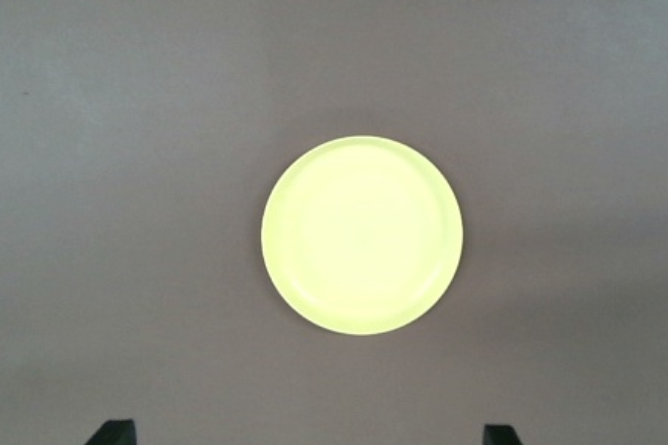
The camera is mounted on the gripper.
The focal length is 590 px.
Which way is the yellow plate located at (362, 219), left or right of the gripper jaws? Right.
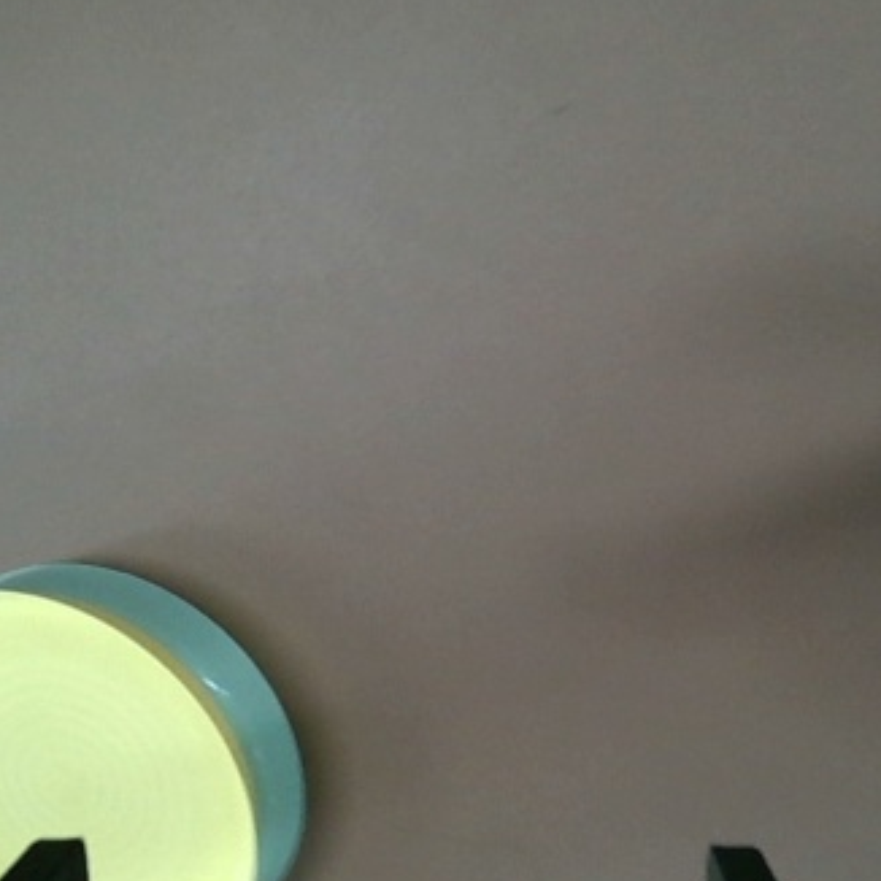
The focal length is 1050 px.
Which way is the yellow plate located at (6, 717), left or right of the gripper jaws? Left.
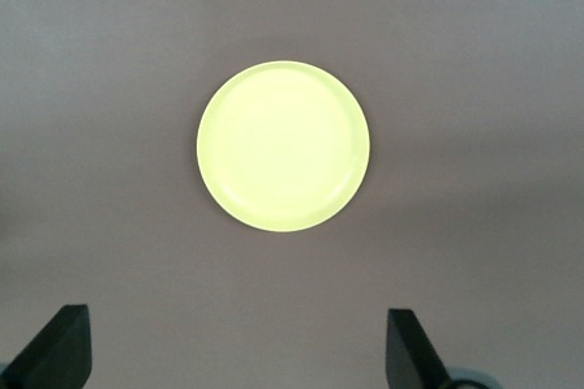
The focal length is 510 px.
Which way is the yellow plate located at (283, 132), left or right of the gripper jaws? Right.
